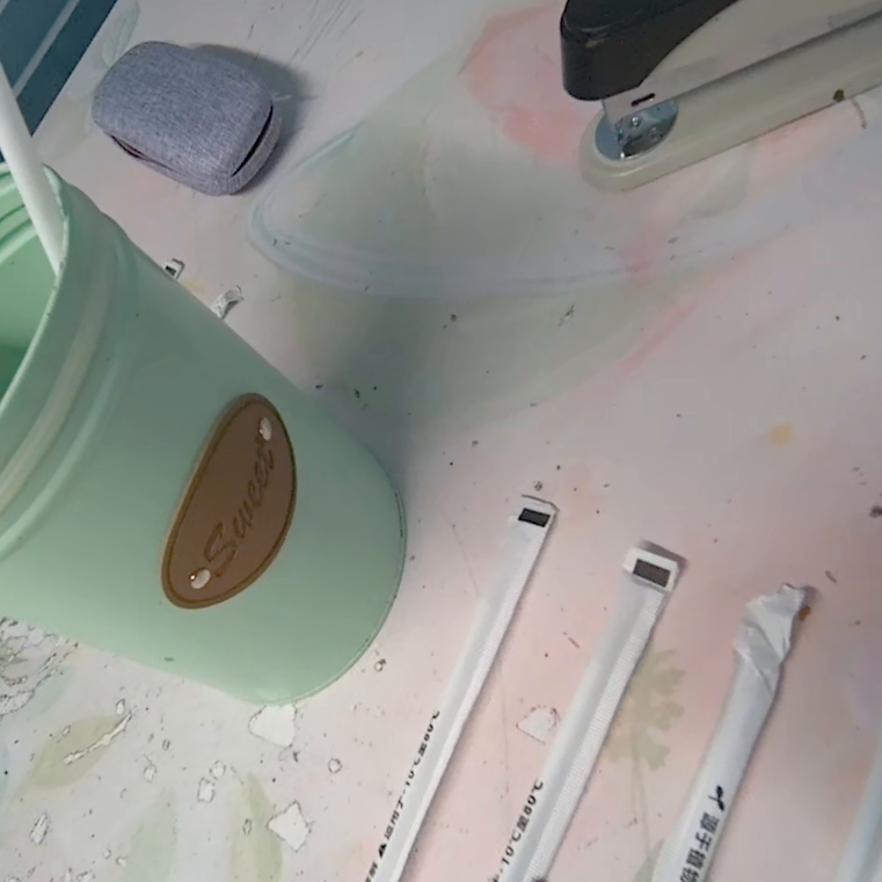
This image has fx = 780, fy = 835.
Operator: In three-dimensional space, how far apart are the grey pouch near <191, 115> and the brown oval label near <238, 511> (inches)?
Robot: 11.3 inches.
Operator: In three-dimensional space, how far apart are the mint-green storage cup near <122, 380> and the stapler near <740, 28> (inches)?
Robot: 8.5 inches.
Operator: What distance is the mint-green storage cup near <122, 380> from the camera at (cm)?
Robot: 17.9 centimetres.
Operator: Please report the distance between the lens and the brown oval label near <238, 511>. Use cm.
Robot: 21.4 centimetres.
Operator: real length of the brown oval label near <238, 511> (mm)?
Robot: 56 millimetres.
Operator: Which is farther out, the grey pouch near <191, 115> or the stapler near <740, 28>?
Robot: The grey pouch.
